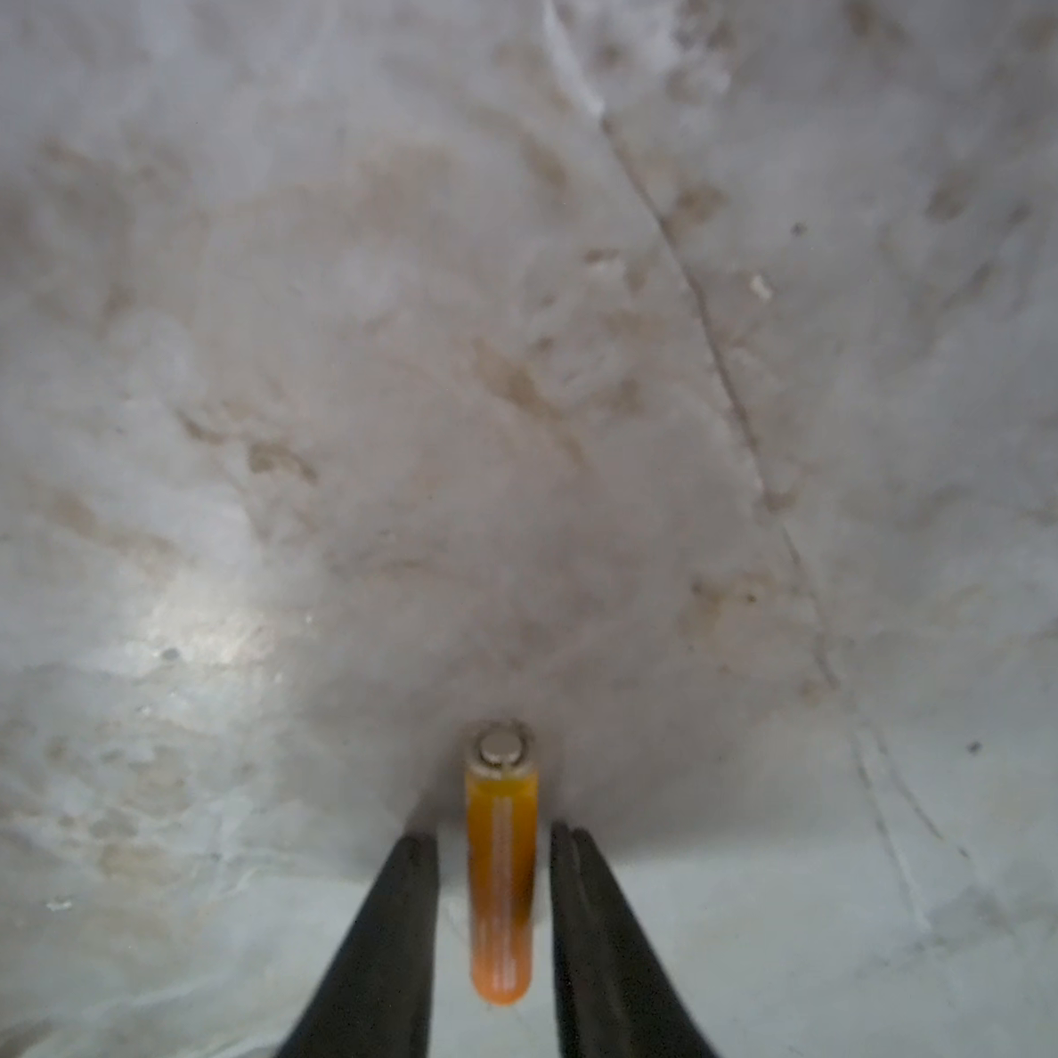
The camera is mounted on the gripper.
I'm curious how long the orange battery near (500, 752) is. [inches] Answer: 1.7 inches.
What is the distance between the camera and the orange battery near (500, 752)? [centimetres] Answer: 8.4 centimetres.
